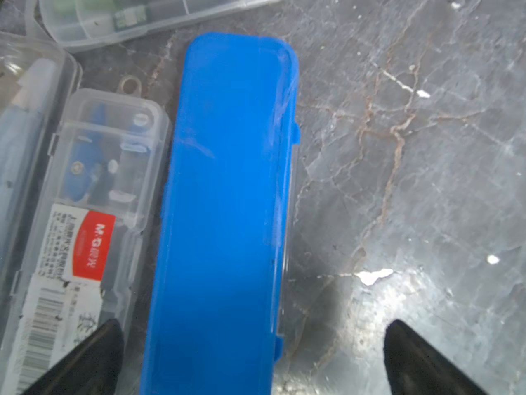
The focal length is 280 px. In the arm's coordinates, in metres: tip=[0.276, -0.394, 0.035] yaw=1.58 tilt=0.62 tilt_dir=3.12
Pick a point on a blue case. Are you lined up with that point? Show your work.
Blue case: at (215, 343)
Going straight down, the gripper lands at: (255, 317)
Gap right in the image ~ -0.015 m
Gap up in the image ~ -0.009 m
Image right, in the arm's axes = (cos(yaw), sin(yaw)) = (cos(1.58), sin(1.58)) = (-0.009, 1.000)
Image up, in the arm's axes = (-sin(yaw), cos(yaw)) = (-1.000, -0.009)
Move = gap right * image right + gap up * image up = -0.015 * (-0.009, 1.000) + (-0.009) * (-1.000, -0.009) = (0.009, -0.015) m
Target = tip + move = (0.276, -0.394) + (0.009, -0.015) = (0.285, -0.409) m
Distance to move = sqrt(0.009**2 + (-0.015)**2) = 0.017 m
Lined up (within 0.02 m)? 0.017 < 0.02, so yes
